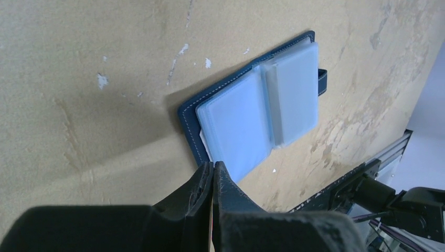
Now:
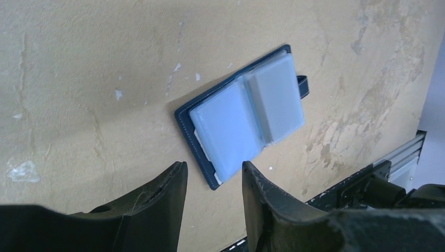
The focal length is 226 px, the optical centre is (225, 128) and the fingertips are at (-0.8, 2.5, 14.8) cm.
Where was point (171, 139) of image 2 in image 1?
[169, 140]
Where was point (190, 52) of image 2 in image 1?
[201, 29]
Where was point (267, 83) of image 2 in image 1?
[288, 77]
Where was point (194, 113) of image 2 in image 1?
[203, 111]
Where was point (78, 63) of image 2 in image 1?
[39, 32]
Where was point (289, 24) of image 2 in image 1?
[316, 6]
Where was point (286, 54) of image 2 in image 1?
[311, 43]
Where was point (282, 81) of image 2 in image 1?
[303, 75]
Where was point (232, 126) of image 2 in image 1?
[244, 127]
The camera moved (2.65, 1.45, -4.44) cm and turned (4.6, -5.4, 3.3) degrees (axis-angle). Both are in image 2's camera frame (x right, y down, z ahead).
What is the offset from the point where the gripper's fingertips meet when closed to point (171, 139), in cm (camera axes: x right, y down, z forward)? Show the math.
Same point in image 1: (169, 140)
Lens distortion: small
With the camera's turn undone = (169, 140) rotated by (-4.6, 5.4, -3.3) degrees = (192, 160)
Shift in x = 192 − 171 = 21 px
Pixels from centre = 192 − 225 = -33 px
Depth = (focal length × move right − pixels from centre × move ahead) / shift = (226 × 2.65 − (-33) × (-4.44)) / 21 = (598.9 − 146.52) / 21 = 452.38 / 21 = 21.5 cm
Right of the camera = (x − centre x) × depth / focal length = (171 − 225) × 21.5 / 226 = -5.1 cm
Down from the camera = (y − centre y) × depth / focal length = (139 − 128) × 21.5 / 226 = 1.0 cm
Offset = (right, down, depth) − fingertips = (-5.1, 1.0, 21.5) − (-0.8, 2.5, 14.8) = (-4.3, -1.5, 6.7) cm
Between the fingers? no
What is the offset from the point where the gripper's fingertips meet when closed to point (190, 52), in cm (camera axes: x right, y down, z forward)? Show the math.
Same point in image 1: (201, 29)
Lens distortion: small
With the camera's turn undone = (201, 29) rotated by (-4.6, 5.4, -3.3) degrees = (218, 51)
Shift in x = 218 − 190 = 28 px
Pixels from centre = 218 − 225 = -7 px
Depth = (focal length × move right − pixels from centre × move ahead) / shift = (226 × 2.65 − (-7) × (-4.44)) / 28 = (598.9 − 31.08) / 28 = 567.82 / 28 = 20.3 cm
Right of the camera = (x − centre x) × depth / focal length = (190 − 225) × 20.3 / 226 = -3.1 cm
Down from the camera = (y − centre y) × depth / focal length = (52 − 128) × 20.3 / 226 = -6.8 cm
Offset = (right, down, depth) − fingertips = (-3.1, -6.8, 20.3) − (-0.8, 2.5, 14.8) = (-2.3, -9.3, 5.5) cm
Between the fingers? no
